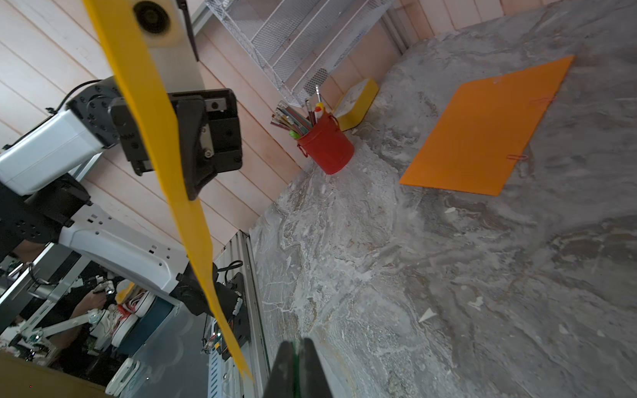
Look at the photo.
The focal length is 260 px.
Quick one: depth of the red pen cup seen at (327,147) in cm? Round it. Answer in a sentence.
Its depth is about 59 centimeters.
I want to know how far the orange sheet seen at (483,131) is from the camera. Give it in cm. Round it. Tell me briefly.
Maybe 39 centimeters.
what depth is point (241,107) at
Give it in cm. Round it. Tell me briefly.
Estimated at 72 centimeters.
From the camera's point of view, is point (255,380) or the green paperclip seen at (297,382) farther away? Tell me briefly.
Looks like point (255,380).
From the orange sheet seen at (483,131), how far is the red pen cup seen at (327,147) in cm? Round it. Answer in a sentence.
They're about 29 centimeters apart.
Okay, point (566,84) versus point (345,144): which one's closer to the camera? Answer in a sentence.
Point (566,84) sits closer.
Compute the depth of point (470,363) in camera coordinates. Give it in cm. Round it. Tell me briefly.
Roughly 24 centimeters from the viewpoint.
